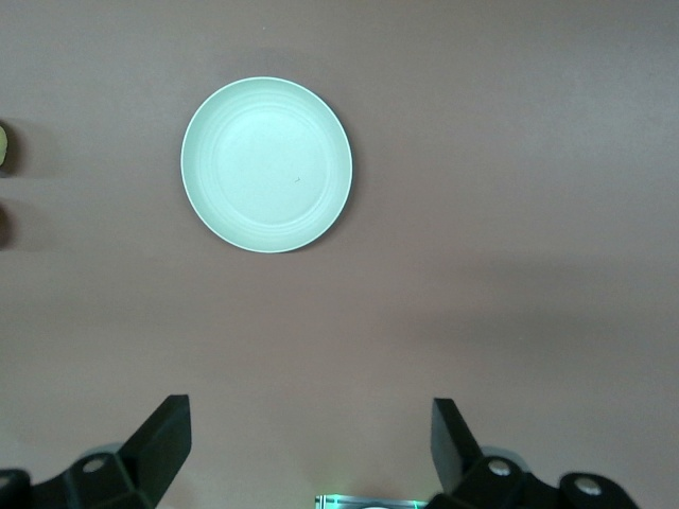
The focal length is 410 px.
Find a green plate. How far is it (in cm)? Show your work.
Pixel: (266, 164)
Opposite edges: (267, 77), (267, 252)
Size in pixels = 252 - 77 = 175 px
Real size ≈ 22.9 cm
Depth = focal length × real size / size in pixels = 410 × 22.9 / 175 = 53.7 cm
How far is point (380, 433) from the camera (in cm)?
63.5
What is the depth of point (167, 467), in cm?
13.0
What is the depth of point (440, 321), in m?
0.59
